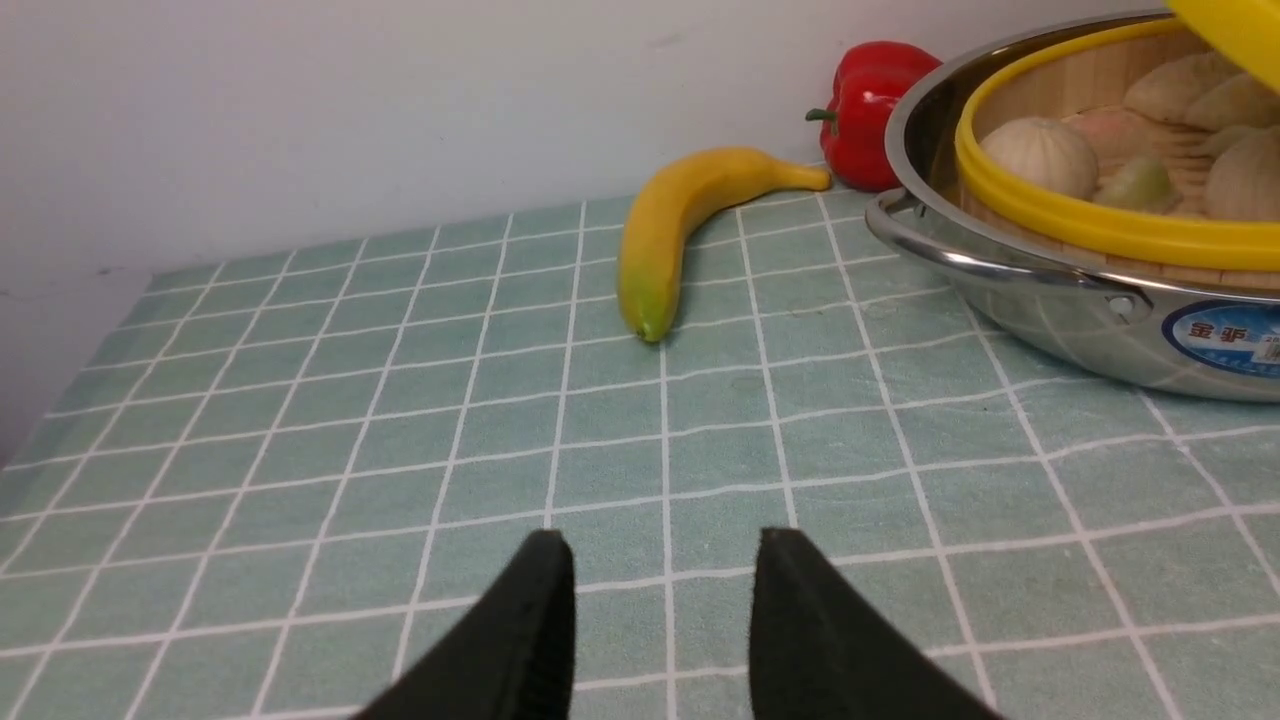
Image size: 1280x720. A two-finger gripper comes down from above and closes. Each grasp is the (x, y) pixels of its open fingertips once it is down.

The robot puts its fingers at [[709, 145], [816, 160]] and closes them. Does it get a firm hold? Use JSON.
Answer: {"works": false, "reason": "misses"}

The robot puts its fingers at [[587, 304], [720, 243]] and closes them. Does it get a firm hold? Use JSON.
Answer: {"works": true}

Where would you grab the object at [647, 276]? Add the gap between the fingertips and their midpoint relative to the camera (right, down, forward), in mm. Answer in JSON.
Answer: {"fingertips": [[611, 233], [727, 251]], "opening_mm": 72, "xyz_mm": [13, -69, 484]}

